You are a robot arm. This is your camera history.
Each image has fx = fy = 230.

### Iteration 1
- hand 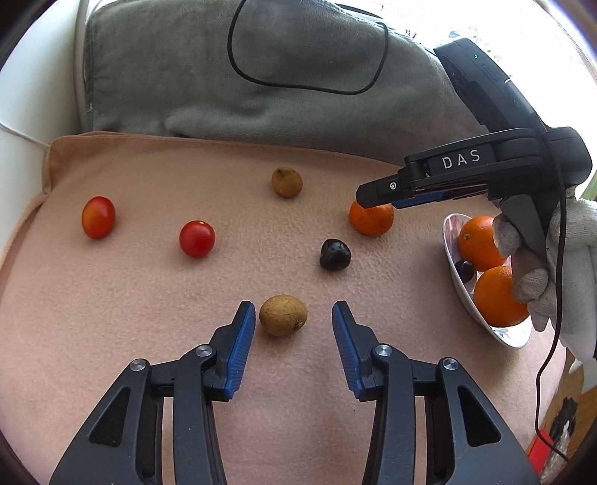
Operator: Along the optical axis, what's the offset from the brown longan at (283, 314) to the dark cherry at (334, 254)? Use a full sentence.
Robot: The front-to-back separation from the brown longan at (283, 314) back to the dark cherry at (334, 254) is 4.2 cm.

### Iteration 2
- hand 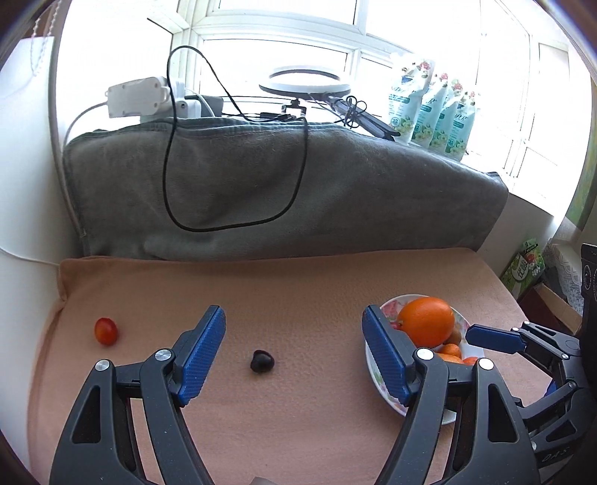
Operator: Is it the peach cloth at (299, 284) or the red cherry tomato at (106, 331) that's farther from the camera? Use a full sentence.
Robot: Between the red cherry tomato at (106, 331) and the peach cloth at (299, 284), the one that lies farther from the camera is the peach cloth.
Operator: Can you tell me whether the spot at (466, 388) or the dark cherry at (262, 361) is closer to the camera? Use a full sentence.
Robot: Between the spot at (466, 388) and the dark cherry at (262, 361), the lens is nearest to the spot at (466, 388).
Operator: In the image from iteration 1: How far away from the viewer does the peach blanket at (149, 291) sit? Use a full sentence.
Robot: The scene depth at the peach blanket at (149, 291) is 12.3 cm.
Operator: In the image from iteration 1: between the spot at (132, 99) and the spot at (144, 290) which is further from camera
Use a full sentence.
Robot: Of the spot at (132, 99) and the spot at (144, 290), the one sitting further away is the spot at (132, 99).
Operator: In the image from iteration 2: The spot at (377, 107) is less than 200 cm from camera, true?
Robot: yes
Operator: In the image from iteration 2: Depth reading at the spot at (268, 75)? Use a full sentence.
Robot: Relative to the camera, the spot at (268, 75) sits at a depth of 48.3 cm.
